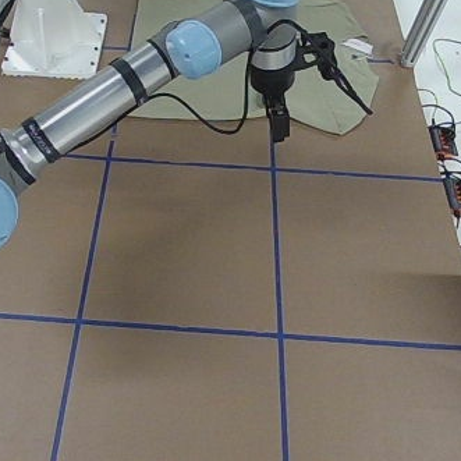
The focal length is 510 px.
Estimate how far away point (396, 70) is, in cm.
142.8
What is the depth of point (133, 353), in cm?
98.4
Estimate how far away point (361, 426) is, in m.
0.912
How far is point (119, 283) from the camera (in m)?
1.066
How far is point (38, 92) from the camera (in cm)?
138.0
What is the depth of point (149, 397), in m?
0.941
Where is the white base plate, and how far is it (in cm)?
(52, 36), 138.1 cm
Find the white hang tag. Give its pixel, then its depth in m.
(353, 43), 1.492 m
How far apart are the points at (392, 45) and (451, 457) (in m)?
1.058
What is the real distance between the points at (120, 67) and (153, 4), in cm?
87.7
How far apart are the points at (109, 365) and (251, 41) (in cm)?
64.7
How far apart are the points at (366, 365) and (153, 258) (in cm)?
46.6
